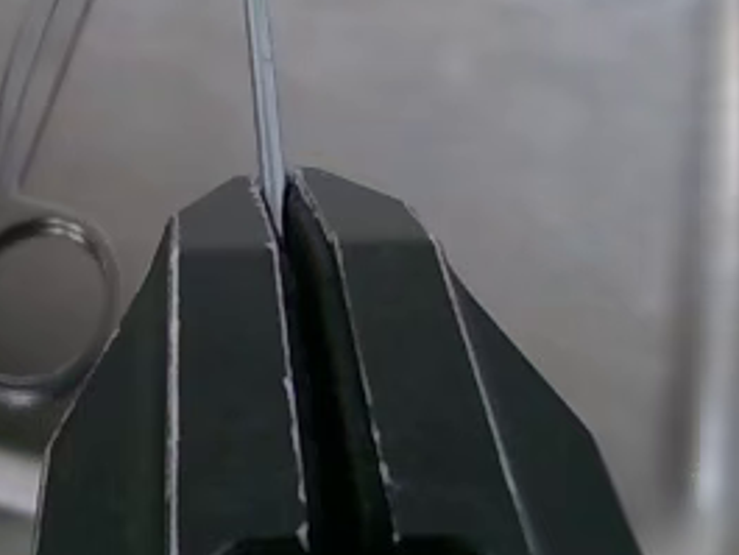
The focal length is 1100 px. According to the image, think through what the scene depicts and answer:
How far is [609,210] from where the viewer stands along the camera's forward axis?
15.3 centimetres

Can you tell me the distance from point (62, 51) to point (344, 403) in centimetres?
9.8

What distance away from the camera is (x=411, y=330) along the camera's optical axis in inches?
2.83

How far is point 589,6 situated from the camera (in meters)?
0.169

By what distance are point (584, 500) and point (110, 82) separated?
10.2cm

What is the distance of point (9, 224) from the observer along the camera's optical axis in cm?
13.4

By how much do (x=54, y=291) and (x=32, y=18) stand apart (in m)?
0.044

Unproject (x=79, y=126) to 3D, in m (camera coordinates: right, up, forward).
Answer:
(-0.039, 0.020, 0.143)

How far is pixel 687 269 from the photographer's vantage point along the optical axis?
0.151 m

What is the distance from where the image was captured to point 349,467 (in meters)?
0.067

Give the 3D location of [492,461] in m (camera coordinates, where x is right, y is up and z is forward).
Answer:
(0.007, -0.010, 0.066)

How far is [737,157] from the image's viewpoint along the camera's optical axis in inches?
6.29

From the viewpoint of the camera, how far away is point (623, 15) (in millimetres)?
170

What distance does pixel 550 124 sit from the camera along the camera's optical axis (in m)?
0.158

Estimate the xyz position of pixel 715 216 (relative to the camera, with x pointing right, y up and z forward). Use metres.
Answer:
(0.045, 0.009, 0.156)

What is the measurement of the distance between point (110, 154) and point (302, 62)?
31mm

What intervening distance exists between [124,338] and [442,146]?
8.8 centimetres

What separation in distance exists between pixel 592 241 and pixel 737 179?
0.078 ft
